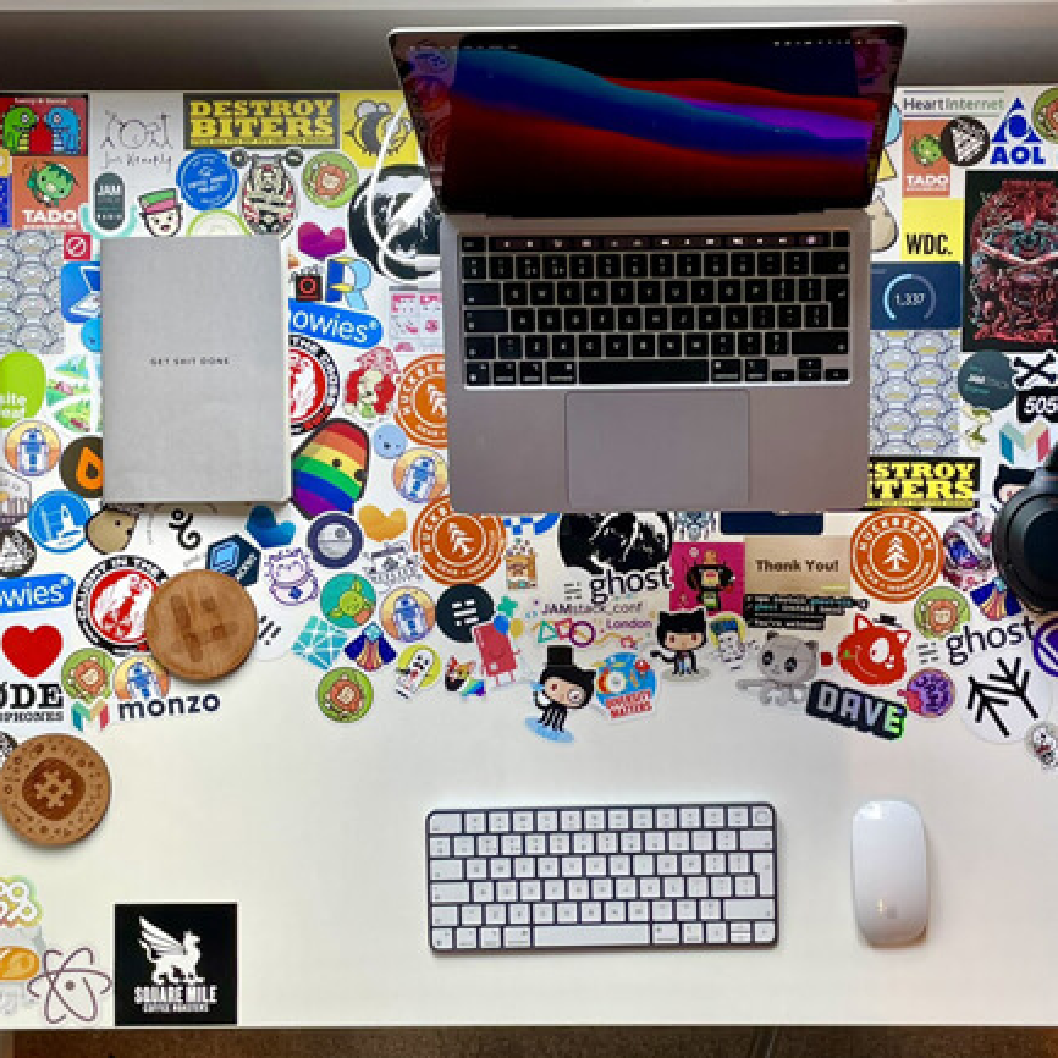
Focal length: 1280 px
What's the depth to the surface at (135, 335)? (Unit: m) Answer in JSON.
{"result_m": 0.961}
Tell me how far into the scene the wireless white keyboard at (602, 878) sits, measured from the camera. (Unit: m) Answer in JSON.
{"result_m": 0.964}
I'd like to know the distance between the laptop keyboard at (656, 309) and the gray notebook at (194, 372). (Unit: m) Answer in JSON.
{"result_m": 0.353}
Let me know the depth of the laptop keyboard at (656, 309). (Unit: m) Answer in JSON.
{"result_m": 0.922}
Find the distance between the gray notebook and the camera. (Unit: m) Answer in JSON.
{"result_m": 0.959}
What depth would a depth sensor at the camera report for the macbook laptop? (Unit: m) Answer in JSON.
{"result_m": 0.920}
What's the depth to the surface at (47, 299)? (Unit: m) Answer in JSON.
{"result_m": 0.970}
